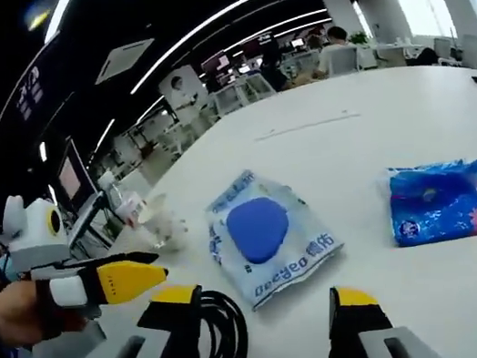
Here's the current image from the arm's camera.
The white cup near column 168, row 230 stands eight centimetres high.
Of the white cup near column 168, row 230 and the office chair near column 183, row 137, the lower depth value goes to the white cup.
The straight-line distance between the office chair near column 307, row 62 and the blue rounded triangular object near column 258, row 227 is three hundred fourteen centimetres.
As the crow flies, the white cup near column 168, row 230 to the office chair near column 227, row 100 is two hundred ninety-two centimetres.
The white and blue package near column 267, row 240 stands two centimetres high.
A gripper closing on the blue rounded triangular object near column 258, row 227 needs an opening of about seven centimetres.
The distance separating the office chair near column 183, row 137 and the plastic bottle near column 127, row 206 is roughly three hundred fifty-one centimetres.
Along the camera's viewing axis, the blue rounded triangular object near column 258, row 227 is twenty-three centimetres out.
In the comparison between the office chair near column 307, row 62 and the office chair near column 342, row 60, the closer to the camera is the office chair near column 342, row 60.
